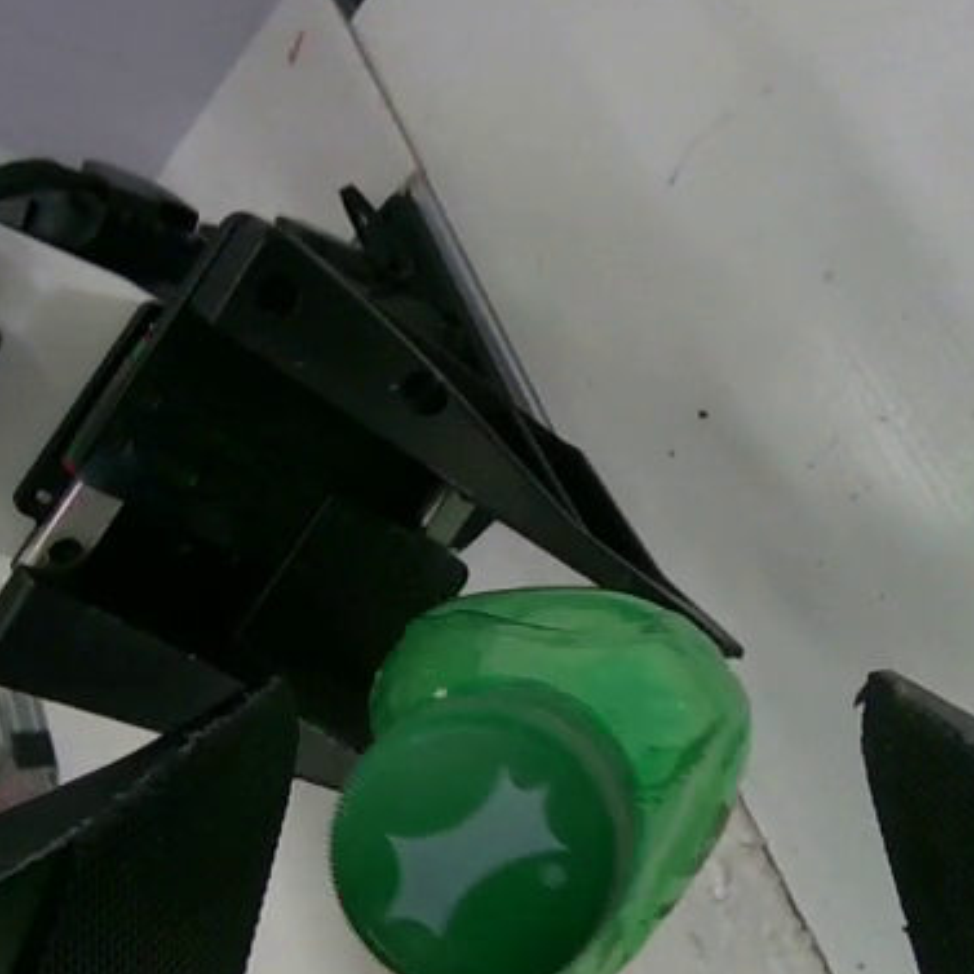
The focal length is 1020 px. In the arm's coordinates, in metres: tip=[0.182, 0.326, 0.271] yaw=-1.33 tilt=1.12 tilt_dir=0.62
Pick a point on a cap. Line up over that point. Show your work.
Cap: pixel (487, 817)
Going straight down, the gripper lands at: (641, 665)
Gap right in the image ≈ 0.016 m, after correcting for the viewing angle (in raw pixels, the point is left of the landing spot)
Gap up in the image ≈ -0.016 m
Image right, in the arm's axes = (cos(yaw), sin(yaw)) = (cos(-1.33), sin(-1.33)) = (0.238, -0.971)
Image up, in the arm's axes = (-sin(yaw), cos(yaw)) = (0.971, 0.238)
Move = gap right * image right + gap up * image up = 0.016 * (0.238, -0.971) + (-0.016) * (0.971, 0.238) = (-0.012, -0.019) m
New position = tip + move = (0.182, 0.326) + (-0.012, -0.019) = (0.170, 0.307) m
Distance to move = sqrt((-0.012)^2 + (-0.019)^2) = 0.022 m
Already lined up (within 0.02 m)? 0.022 >= 0.02, so no
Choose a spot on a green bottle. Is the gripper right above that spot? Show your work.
Green bottle: pixel (538, 799)
Going straight down, the gripper lands at: (641, 665)
Gap right in the image ≈ 0.019 m, after correcting for the viewing angle (in raw pixels, the point is left of the landing spot)
Gap up in the image ≈ -0.014 m
Image right, in the arm's axes = (cos(yaw), sin(yaw)) = (cos(-1.33), sin(-1.33)) = (0.238, -0.971)
Image up, in the arm's axes = (-sin(yaw), cos(yaw)) = (0.971, 0.238)
Move = gap right * image right + gap up * image up = 0.019 * (0.238, -0.971) + (-0.014) * (0.971, 0.238) = (-0.009, -0.022) m
New position = tip + move = (0.182, 0.326) + (-0.009, -0.022) = (0.173, 0.304) m
Distance to move = sqrt((-0.009)^2 + (-0.022)^2) = 0.024 m
Lined up (within 0.02 m)? 0.024 >= 0.02, so no
